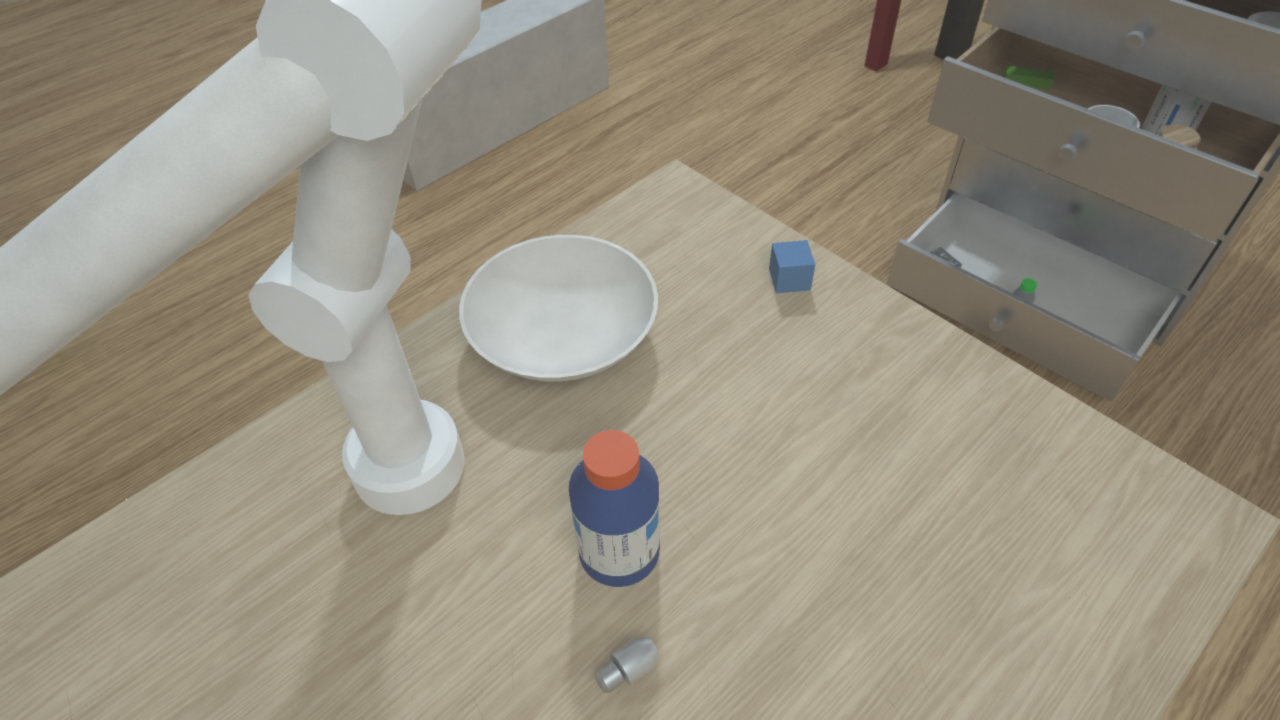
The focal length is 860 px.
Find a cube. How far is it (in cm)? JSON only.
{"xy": [791, 266], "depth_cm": 65.8}
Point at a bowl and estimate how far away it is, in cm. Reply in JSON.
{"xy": [558, 307], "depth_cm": 66.9}
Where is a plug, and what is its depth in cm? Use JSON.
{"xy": [628, 664], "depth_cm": 47.0}
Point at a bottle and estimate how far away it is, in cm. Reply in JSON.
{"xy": [615, 510], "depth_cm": 46.1}
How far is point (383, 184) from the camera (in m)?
0.36
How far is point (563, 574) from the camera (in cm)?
52.7
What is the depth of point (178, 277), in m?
1.98
